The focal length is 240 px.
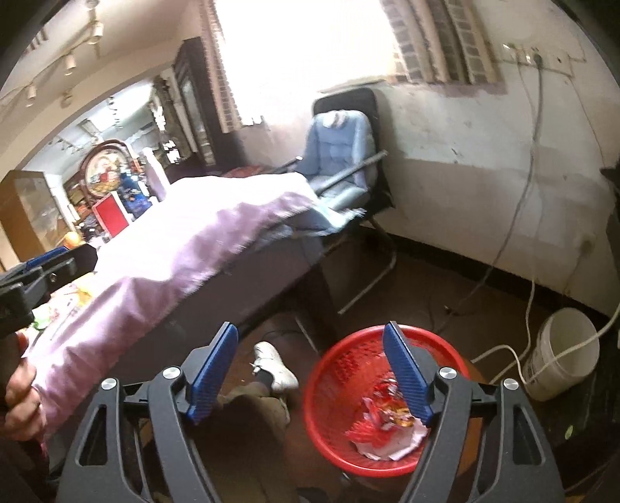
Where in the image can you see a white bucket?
(562,356)

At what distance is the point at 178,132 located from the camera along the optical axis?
2.199 m

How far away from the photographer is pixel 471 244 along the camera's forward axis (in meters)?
0.873

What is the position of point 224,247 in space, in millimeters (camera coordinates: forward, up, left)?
(246, 17, 94)

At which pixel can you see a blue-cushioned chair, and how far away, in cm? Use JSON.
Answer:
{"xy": [341, 155], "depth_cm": 95.8}

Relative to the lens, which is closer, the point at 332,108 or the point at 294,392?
the point at 294,392

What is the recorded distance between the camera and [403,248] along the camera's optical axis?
1217 mm

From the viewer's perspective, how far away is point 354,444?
0.972 ft

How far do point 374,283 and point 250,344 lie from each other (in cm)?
65.4

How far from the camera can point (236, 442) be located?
31.7 cm

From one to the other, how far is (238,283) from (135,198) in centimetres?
67.2

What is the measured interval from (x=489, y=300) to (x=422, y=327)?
34.7 centimetres

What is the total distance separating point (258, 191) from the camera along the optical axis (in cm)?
29.0

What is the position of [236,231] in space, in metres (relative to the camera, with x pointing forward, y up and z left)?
(0.254, 0.036, 0.083)

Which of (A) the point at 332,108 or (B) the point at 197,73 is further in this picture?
(B) the point at 197,73

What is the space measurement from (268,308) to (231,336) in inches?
9.27

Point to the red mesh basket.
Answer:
[333, 379]

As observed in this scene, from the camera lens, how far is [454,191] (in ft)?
2.656

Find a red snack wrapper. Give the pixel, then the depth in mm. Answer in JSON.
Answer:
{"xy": [388, 414], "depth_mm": 300}

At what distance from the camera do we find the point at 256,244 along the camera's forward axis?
0.841 ft

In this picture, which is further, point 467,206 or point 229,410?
point 467,206
